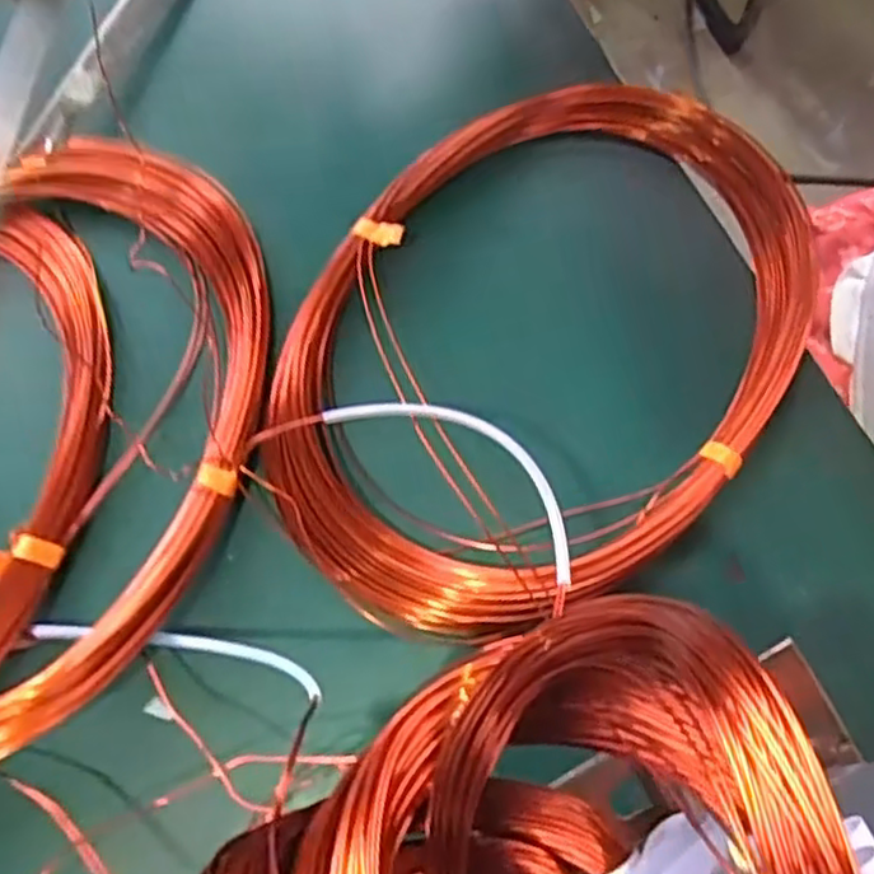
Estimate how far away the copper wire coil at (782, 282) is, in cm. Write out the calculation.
Opposite edges: (315, 568), (749, 134)
Real size ≈ 21.0 cm
Size in the image = √((749 − 315)² + (568 − 134)²) = 614 px
Focal length ≈ 830 px
Depth = focal length × real size ÷ size in the image = 830 × 21.0 ÷ 614 = 28.4 cm
